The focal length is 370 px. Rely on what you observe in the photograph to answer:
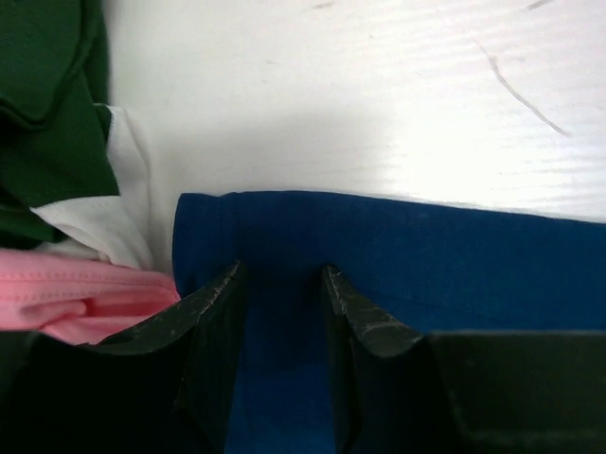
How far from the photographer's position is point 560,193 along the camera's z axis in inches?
5.34

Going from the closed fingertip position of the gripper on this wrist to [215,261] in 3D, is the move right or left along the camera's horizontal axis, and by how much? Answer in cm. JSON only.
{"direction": "left", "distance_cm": 2.8}

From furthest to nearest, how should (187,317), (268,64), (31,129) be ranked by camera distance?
(268,64) > (31,129) > (187,317)

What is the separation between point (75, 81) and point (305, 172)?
0.090 m

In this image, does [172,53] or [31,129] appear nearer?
[31,129]

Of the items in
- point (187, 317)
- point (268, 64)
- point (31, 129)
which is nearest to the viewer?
point (187, 317)

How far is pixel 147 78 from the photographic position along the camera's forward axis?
0.154 metres

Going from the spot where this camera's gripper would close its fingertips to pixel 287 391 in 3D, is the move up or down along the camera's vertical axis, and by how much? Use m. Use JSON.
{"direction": "down", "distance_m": 0.053}

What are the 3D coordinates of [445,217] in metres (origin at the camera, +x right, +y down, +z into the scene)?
(0.057, -0.005, 0.140)

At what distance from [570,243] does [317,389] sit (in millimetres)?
114

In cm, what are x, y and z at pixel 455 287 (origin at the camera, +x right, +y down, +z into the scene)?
(6.1, 2.2, 14.2)

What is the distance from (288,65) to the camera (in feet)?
0.475

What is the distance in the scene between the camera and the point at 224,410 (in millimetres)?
113

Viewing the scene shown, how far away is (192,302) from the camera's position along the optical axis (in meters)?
0.102

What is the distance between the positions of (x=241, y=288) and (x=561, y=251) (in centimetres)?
11.9

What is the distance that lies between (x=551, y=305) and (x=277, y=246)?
0.106m

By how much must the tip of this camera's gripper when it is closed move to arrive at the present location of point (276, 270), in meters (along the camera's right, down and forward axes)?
(-0.002, 0.000, 0.004)

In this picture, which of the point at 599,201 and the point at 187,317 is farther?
the point at 599,201

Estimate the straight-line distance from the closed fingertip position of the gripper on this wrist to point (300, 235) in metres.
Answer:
0.017

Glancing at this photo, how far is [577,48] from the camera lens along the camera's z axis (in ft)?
0.426

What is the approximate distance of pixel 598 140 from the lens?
0.433ft

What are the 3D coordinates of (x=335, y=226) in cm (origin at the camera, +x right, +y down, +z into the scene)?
(1.6, -0.2, 14.7)

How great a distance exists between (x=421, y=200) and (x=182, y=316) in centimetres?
9.8

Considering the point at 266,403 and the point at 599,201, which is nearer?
the point at 599,201

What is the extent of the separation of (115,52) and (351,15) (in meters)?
0.098

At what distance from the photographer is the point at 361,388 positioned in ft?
0.195

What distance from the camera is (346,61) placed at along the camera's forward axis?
0.142 metres
